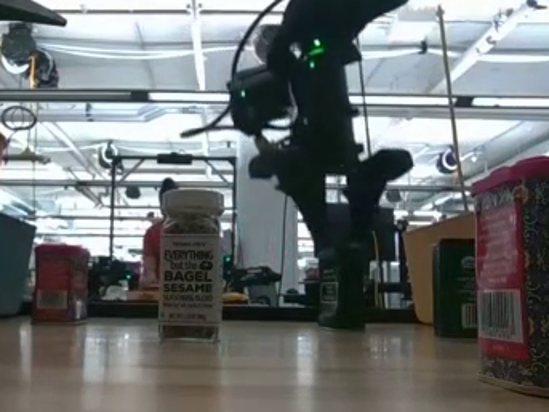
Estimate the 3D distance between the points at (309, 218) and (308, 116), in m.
0.11
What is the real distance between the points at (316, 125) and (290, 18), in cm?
12.0
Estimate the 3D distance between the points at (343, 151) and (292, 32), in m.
0.14
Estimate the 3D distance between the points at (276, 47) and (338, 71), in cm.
7.3
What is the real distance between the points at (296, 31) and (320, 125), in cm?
10.8
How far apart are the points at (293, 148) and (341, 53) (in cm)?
13.0
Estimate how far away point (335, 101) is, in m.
0.55
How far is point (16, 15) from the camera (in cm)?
48.5
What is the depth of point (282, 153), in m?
0.51
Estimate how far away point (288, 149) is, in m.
0.51
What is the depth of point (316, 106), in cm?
55.0
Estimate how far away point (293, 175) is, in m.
0.53
